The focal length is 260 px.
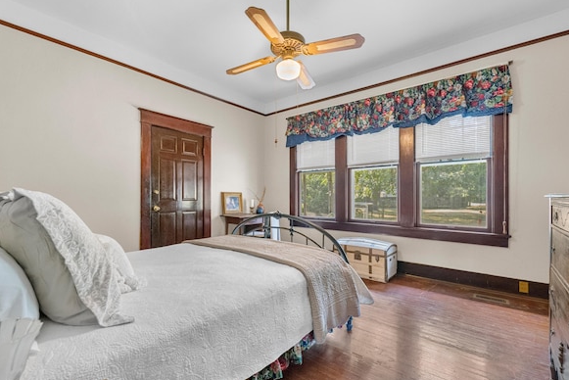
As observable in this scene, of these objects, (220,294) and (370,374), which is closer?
(220,294)

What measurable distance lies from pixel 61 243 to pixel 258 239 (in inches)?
65.4

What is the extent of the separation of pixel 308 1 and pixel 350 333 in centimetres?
290

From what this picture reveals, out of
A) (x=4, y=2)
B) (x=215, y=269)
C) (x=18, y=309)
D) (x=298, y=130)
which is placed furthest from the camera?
(x=298, y=130)

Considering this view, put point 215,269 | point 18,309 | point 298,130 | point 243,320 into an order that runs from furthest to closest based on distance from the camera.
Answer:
point 298,130
point 215,269
point 243,320
point 18,309

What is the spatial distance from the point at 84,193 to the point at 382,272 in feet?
11.9

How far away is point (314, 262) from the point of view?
5.55 ft

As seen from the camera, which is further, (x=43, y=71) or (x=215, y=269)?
(x=43, y=71)

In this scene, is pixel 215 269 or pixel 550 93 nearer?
pixel 215 269

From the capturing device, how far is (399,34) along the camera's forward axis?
9.64 ft

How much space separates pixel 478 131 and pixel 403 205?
1.18 metres

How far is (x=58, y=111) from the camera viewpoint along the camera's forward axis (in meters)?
2.67

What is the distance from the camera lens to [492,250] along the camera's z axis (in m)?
2.96

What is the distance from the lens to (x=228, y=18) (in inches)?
104

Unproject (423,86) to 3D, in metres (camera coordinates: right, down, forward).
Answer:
(1.76, -1.31, 3.35)

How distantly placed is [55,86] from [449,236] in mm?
4708

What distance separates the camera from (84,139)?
284 centimetres

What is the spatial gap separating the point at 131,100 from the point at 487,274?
4712 millimetres

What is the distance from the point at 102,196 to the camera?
296 centimetres

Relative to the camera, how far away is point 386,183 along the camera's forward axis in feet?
12.4

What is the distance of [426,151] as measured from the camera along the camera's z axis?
3396 mm

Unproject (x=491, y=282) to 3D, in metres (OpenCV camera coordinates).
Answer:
(2.33, 1.05, 2.95)

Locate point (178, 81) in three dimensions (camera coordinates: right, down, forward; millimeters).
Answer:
(-1505, -1532, 3692)
